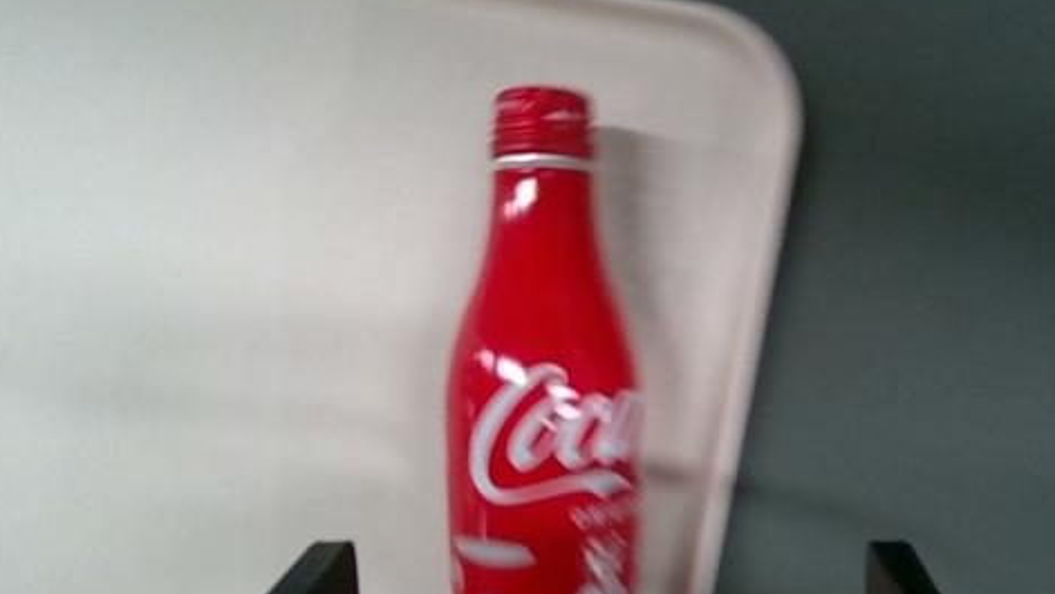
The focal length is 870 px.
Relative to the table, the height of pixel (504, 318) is 0.05 m.
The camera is 0.27 m above the table.
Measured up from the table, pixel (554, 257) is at 0.05 m.
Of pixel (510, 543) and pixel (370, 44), pixel (510, 543) is higher.
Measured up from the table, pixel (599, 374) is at 0.05 m.
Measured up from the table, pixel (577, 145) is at 0.04 m.
